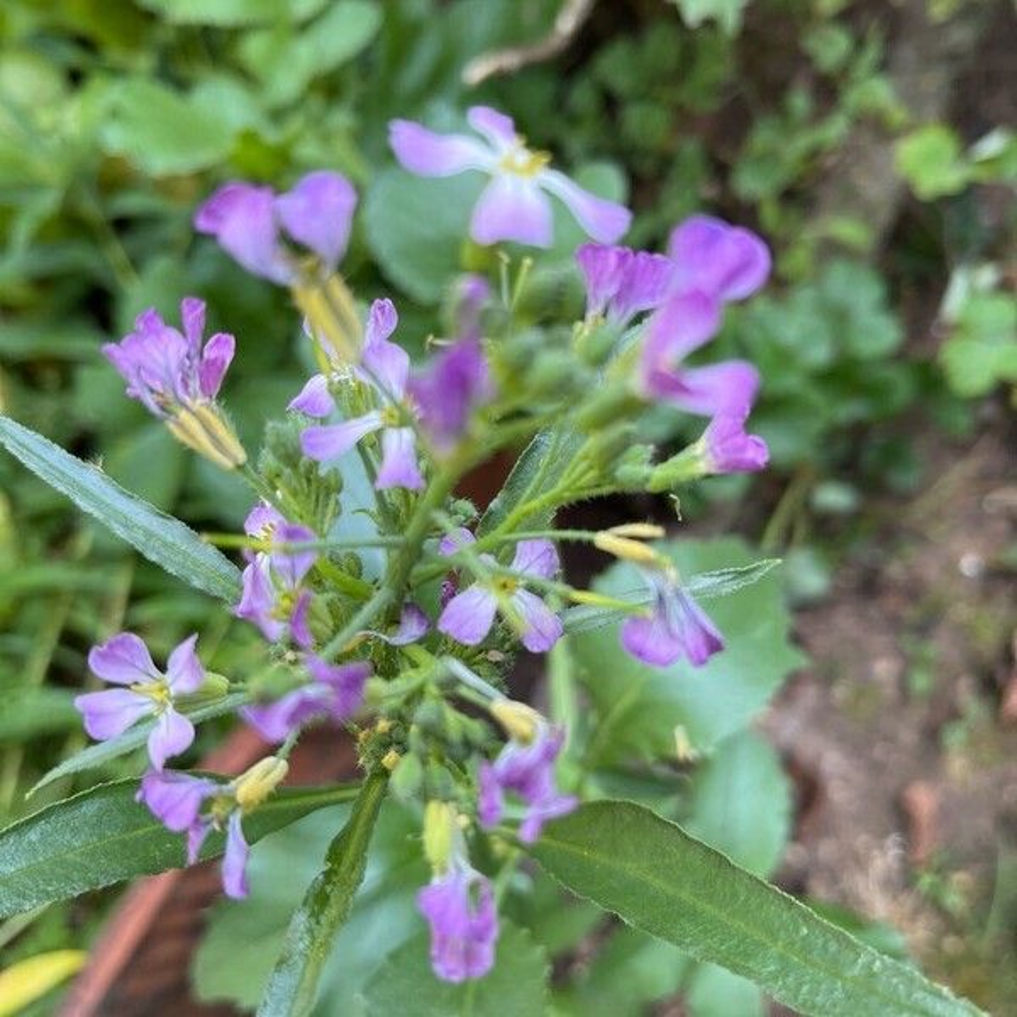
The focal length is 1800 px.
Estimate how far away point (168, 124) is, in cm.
36.7
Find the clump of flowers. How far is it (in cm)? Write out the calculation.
Pixel: (436, 541)
Opposite edges: (239, 894), (565, 182)
Span in the image = sqrt((565 - 239)^2 + (894 - 182)^2) = 783 px
Real span ≈ 8.4 cm
Depth = focal length * real span / span in the image = 1800 * 8.4 / 783 = 19.3 cm
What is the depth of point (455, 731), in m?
0.19
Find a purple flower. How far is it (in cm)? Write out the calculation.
Pixel: (507, 182)
Opposite edges: (390, 124), (619, 236)
Span in the image = sqrt((619 - 390)^2 + (236 - 124)^2) = 255 px
Real span ≈ 2.7 cm
Depth = focal length * real span / span in the image = 1800 * 2.7 / 255 = 19.1 cm
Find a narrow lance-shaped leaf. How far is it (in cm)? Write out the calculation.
Pixel: (324, 909)
Opposite edges: (277, 1016), (383, 770)
Span in the image = sqrt((383 - 277)^2 + (1016 - 770)^2) = 268 px
Real span ≈ 3.2 cm
Depth = focal length * real span / span in the image = 1800 * 3.2 / 268 = 21.5 cm
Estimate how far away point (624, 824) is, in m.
0.22
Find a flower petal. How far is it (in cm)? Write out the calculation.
Pixel: (436, 150)
Opposite edges: (389, 139), (492, 163)
Span in the image = sqrt((492 - 389)^2 + (163 - 139)^2) = 106 px
Real span ≈ 1.1 cm
Depth = focal length * real span / span in the image = 1800 * 1.1 / 106 = 18.7 cm
